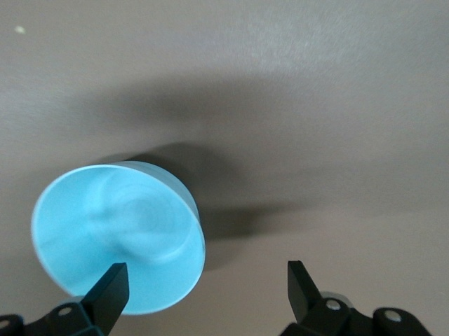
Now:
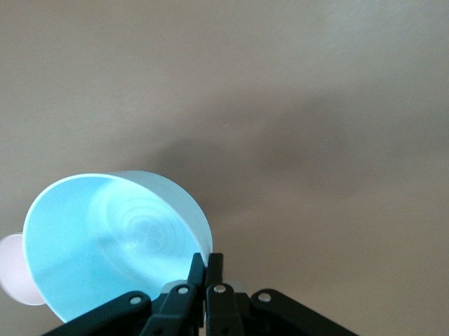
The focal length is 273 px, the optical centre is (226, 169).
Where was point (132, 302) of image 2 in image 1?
on the gripper
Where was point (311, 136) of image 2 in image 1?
[6, 249]
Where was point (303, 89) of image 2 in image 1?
out of view
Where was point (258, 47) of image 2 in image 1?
out of view
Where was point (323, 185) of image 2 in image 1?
[31, 302]
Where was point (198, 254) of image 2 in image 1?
on the gripper
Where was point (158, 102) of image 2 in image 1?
out of view
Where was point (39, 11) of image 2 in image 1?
out of view
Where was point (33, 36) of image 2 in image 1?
out of view
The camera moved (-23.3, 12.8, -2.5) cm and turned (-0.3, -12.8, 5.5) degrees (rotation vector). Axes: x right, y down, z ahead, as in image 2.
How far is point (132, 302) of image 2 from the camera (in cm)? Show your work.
In image 1: it moves with the camera, so can't triangulate
Estimated depth ≈ 10.7 cm
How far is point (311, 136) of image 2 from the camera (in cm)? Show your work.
In image 1: (6, 249)
Lens distortion: small
With the camera's turn undone = (6, 249) rotated by (0.3, 12.8, -5.5) degrees = (100, 252)
Parallax in x = 100 − 311 = -211 px
Pixels from centre = 100 − 226 = -126 px
Depth = (focal length × move right − pixels from centre × move ahead) / parallax = (273 × (-23.3) − (-126) × (-2.5)) / (-211) = (-6360.9 − 315) / (-211) = -6675.9 / (-211) = 31.6 cm
